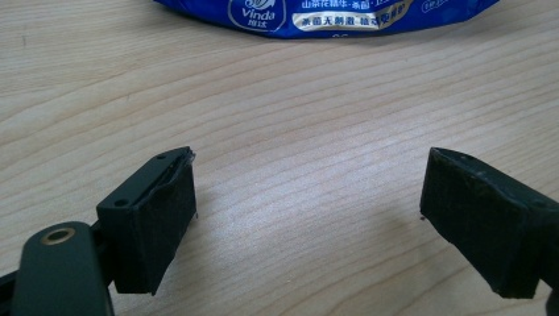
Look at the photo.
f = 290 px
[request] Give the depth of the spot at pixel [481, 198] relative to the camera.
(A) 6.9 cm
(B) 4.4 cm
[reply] (A) 6.9 cm
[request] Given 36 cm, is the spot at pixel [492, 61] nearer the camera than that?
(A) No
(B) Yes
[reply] (B) Yes
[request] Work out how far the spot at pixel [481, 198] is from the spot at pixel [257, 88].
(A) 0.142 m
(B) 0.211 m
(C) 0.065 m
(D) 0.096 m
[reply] (D) 0.096 m
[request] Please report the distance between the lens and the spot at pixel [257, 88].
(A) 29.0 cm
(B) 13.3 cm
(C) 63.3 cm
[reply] (B) 13.3 cm
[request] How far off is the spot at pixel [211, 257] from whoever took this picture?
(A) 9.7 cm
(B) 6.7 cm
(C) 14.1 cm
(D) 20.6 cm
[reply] (A) 9.7 cm
